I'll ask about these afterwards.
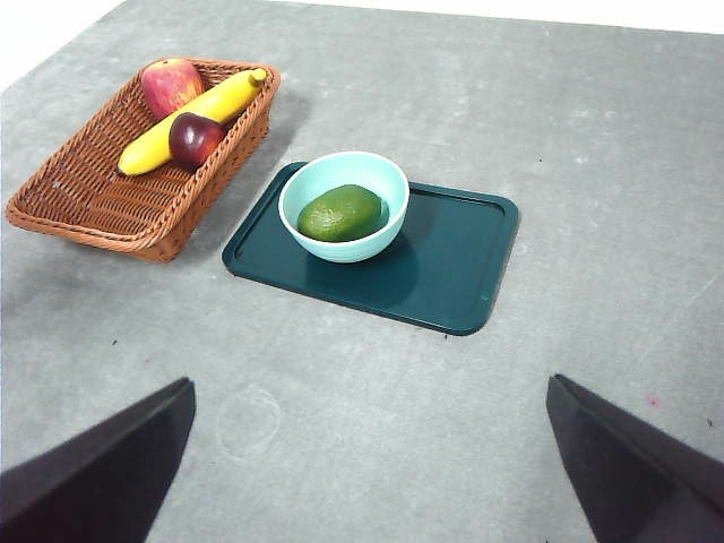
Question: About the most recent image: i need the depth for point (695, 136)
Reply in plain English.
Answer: The depth of point (695, 136) is 538mm.

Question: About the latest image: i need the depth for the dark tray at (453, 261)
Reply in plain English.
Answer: The depth of the dark tray at (453, 261) is 475mm.

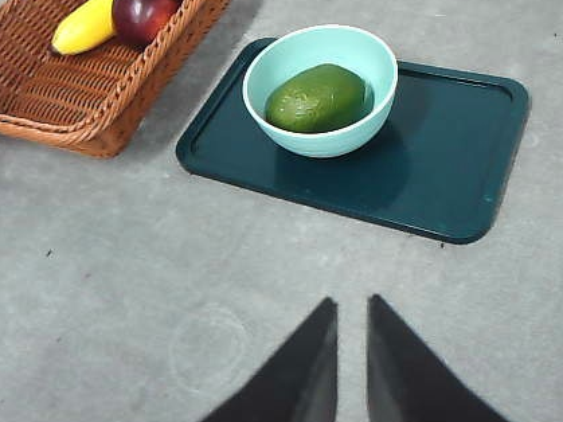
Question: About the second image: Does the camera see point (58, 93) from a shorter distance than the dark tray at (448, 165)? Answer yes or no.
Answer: No

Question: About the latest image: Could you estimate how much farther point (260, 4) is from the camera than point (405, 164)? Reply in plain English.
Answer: The depth offset of point (260, 4) relative to point (405, 164) is 157mm.

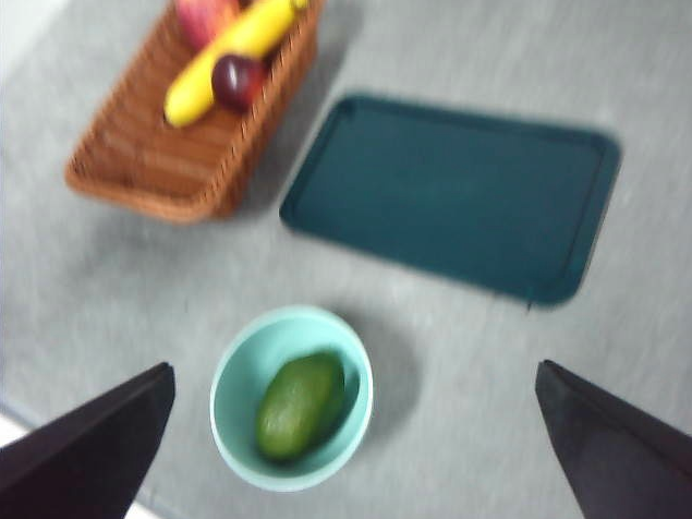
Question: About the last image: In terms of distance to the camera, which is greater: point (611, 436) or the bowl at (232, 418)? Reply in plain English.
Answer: Out of point (611, 436) and the bowl at (232, 418), the one further from the camera is the bowl at (232, 418).

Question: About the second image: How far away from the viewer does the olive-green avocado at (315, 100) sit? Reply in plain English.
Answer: The olive-green avocado at (315, 100) has a depth from the camera of 453mm.

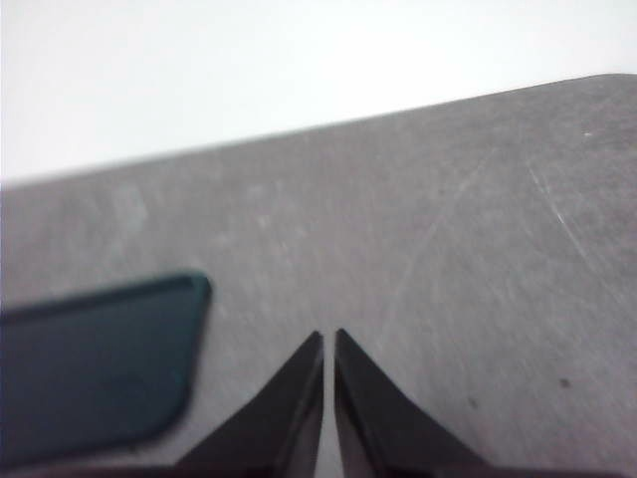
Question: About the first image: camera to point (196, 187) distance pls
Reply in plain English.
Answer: Point (196, 187) appears at a camera distance of 504mm.

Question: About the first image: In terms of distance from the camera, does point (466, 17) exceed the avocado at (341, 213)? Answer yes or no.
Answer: Yes

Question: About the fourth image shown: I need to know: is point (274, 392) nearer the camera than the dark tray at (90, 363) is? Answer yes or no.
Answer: Yes

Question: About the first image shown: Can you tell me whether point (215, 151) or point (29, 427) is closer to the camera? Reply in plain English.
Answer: Comparing point (215, 151) and point (29, 427), the smaller distance from the camera belongs to point (29, 427).

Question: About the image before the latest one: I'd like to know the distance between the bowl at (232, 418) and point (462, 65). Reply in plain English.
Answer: In the real scene, the bowl at (232, 418) and point (462, 65) are separated by 377mm, point to point.

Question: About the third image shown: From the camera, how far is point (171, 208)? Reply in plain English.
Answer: The camera sees point (171, 208) at a depth of 429mm.

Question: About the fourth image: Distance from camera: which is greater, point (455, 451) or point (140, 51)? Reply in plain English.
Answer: When point (455, 451) and point (140, 51) are compared by camera distance, the farther is point (140, 51).

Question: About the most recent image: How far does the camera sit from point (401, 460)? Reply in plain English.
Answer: Seen from the camera, point (401, 460) lies at a depth of 67mm.

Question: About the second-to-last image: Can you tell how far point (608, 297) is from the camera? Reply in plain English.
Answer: The range from the camera to point (608, 297) is 354mm.

